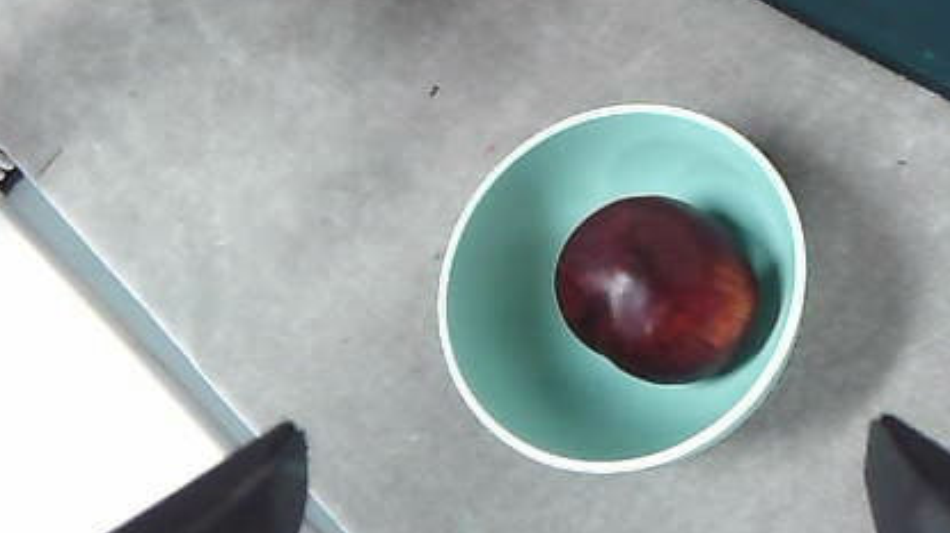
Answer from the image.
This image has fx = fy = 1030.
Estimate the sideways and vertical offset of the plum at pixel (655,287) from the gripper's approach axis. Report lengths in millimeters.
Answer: To center the plum at pixel (655,287) on the tool axis, the gripper moves 21 millimeters to the right and 64 millimeters down.
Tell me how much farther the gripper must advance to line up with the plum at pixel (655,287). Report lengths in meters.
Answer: I'd say 0.177 meters.
